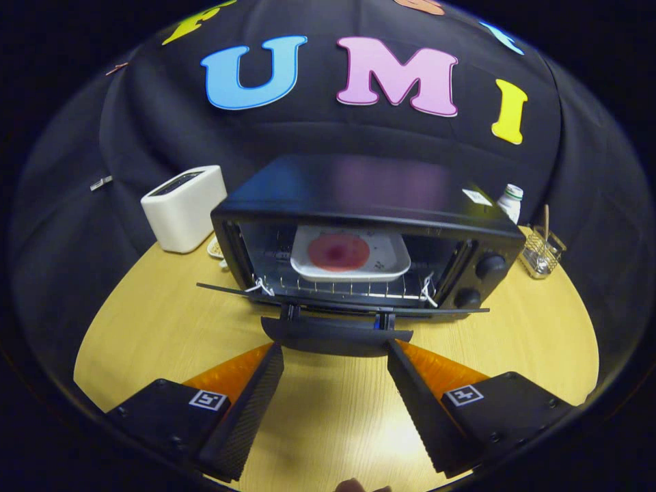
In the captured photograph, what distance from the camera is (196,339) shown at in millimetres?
266

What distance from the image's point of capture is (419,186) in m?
0.241

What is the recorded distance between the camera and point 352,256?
298 mm

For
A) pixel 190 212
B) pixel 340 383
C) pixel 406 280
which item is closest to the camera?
pixel 340 383

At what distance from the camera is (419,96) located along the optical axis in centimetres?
44.8

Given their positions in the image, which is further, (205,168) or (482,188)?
(482,188)

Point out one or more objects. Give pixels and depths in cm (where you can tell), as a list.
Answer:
- open black toaster oven (364, 205): 19.5 cm
- wire holder (540, 255)
- pale wooden table (166, 320): 28.9 cm
- white toaster (183, 207): 38.3 cm

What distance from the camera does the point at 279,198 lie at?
207mm

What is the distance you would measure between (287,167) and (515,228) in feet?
0.967

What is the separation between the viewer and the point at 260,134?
21.95 inches

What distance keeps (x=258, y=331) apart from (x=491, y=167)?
84.2 cm

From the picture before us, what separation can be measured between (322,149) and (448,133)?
38.8 centimetres

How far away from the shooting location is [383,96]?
0.470 meters

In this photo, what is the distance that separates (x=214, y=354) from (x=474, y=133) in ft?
2.879

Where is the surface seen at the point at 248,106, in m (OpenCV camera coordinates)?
(-0.230, -0.458, 0.490)

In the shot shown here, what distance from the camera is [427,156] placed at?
22.95 inches

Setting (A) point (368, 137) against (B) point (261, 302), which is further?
(A) point (368, 137)

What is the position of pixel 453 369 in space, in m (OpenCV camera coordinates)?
(0.065, 0.074, 0.086)
